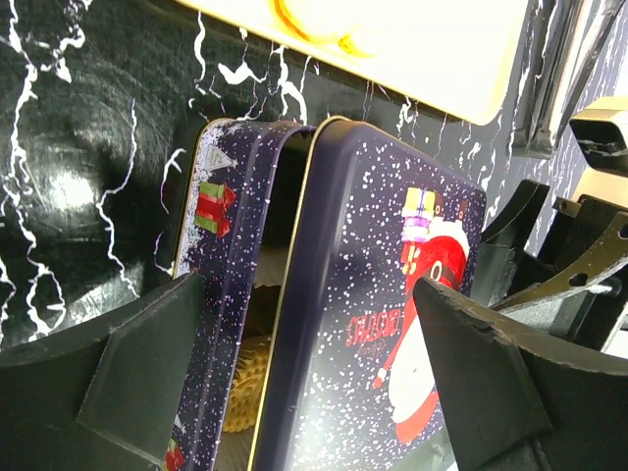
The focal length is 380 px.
The camera sees the surface at (351, 57) at a depth of 19.9 cm.
The camera sees the surface at (549, 429) at a depth of 6.8 cm.
The camera sees the surface at (536, 183) at a depth of 26.6 cm.
